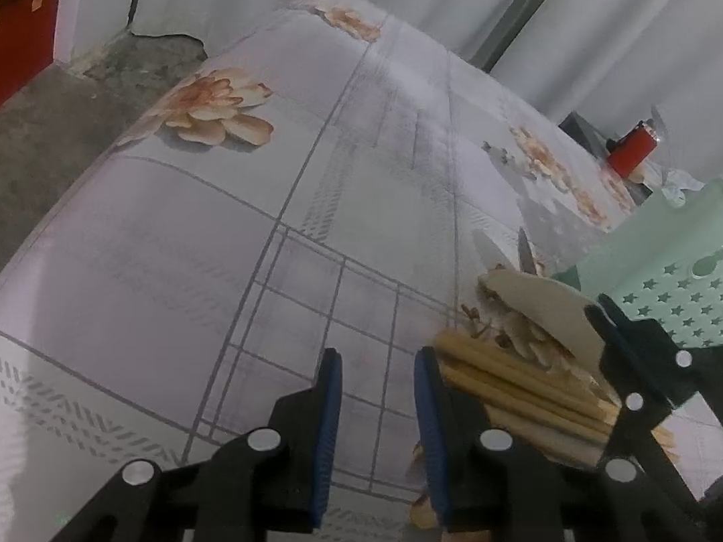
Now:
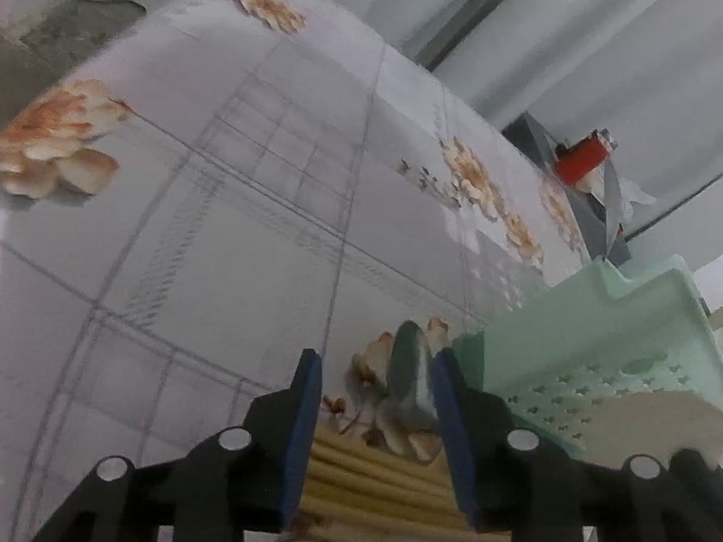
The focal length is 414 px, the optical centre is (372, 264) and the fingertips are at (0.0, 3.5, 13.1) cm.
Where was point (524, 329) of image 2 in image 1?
[609, 252]
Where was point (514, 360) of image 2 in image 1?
[604, 278]
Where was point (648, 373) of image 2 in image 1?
[714, 275]
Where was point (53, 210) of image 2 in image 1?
[228, 154]
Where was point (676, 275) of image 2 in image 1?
[720, 180]
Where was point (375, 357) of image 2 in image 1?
[495, 280]
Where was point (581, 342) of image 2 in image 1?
[656, 249]
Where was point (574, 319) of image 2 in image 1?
[648, 232]
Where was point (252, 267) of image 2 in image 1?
[392, 206]
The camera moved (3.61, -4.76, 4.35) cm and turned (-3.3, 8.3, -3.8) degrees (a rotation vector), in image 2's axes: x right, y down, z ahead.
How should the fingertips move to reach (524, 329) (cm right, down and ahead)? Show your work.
Match in image 1: (609, 252)
Lens distortion: noticeable, but triangulation still works here
Without the rotation = (609, 252) rotated by (3.3, -8.3, 3.8) degrees = (536, 242)
Disparity in y = 242 - 329 = -87 px
Pixels from centre = 242 - 264 = -22 px
Depth = (focal length * move down - pixels from centre * move ahead) / disparity = (414 * (-4.76) - (-22) * 4.35) / (-87) = (-1970.64 - (-95.7)) / (-87) = -1874.94 / (-87) = 21.6 cm
Right of the camera ≈ 8.4 cm
Down from the camera ≈ 3.6 cm
From the fingertips = (right, down, depth) - fingertips = (8.4, 3.6, 21.6) - (0.0, 3.5, 13.1) = (8.4, 0.1, 8.5) cm
Between the fingers? no
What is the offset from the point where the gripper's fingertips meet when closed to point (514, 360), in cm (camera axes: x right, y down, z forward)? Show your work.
Match in image 1: (604, 278)
Lens distortion: noticeable, but triangulation still works here
Without the rotation = (604, 278) rotated by (3.3, -8.3, 3.8) degrees = (530, 266)
Disparity in y = 266 - 360 = -94 px
Pixels from centre = 266 - 264 = 2 px
Depth = (focal length * move down - pixels from centre * move ahead) / disparity = (414 * (-4.76) - 2 * 4.35) / (-94) = (-1970.64 - 8.7) / (-94) = -1979.34 / (-94) = 21.1 cm
Right of the camera ≈ 7.7 cm
Down from the camera ≈ 5.2 cm
From the fingertips = (right, down, depth) - fingertips = (7.7, 5.2, 21.1) - (0.0, 3.5, 13.1) = (7.7, 1.7, 8.0) cm
Between the fingers? no
